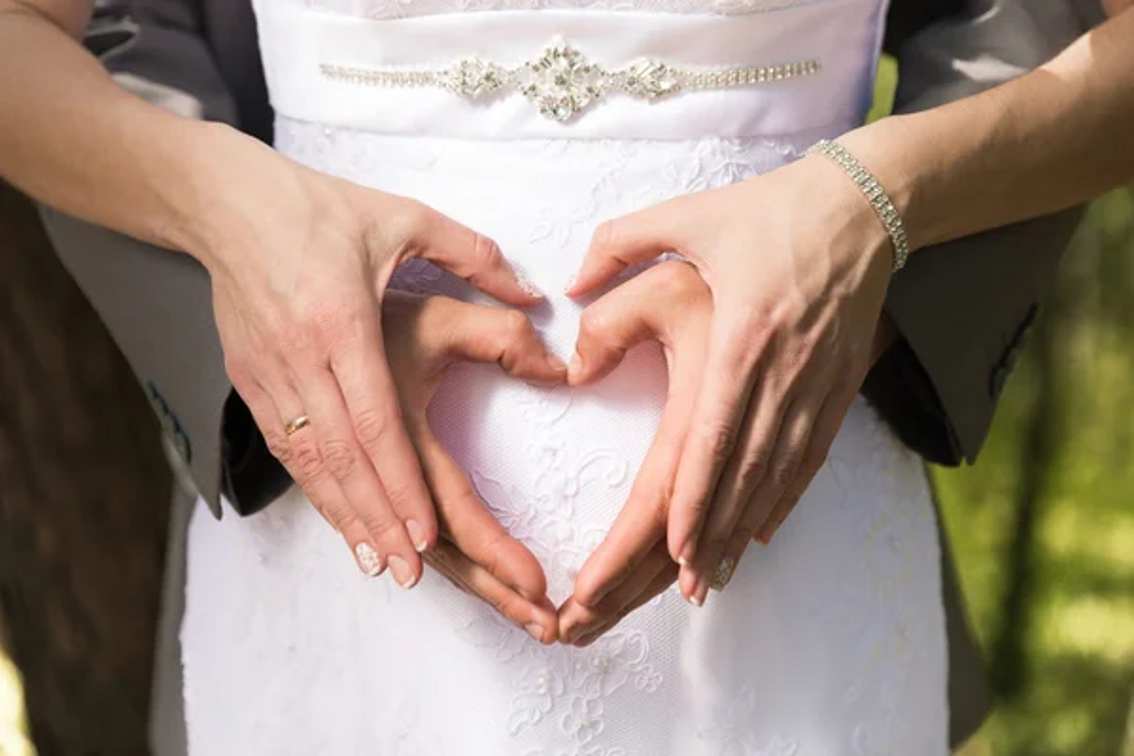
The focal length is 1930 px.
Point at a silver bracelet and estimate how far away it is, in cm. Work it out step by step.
Position in the image: (870, 195)
Opposite edges: (828, 140), (908, 257)
Size in pixels = sqrt((908 - 828)**2 + (257 - 140)**2) = 142 px
True size ~ 5.5 cm
Depth = focal length * true size / size in pixels = 1930 * 5.5 / 142 = 74.8 cm
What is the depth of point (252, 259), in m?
0.750
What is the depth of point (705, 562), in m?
0.736
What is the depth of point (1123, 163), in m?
0.818
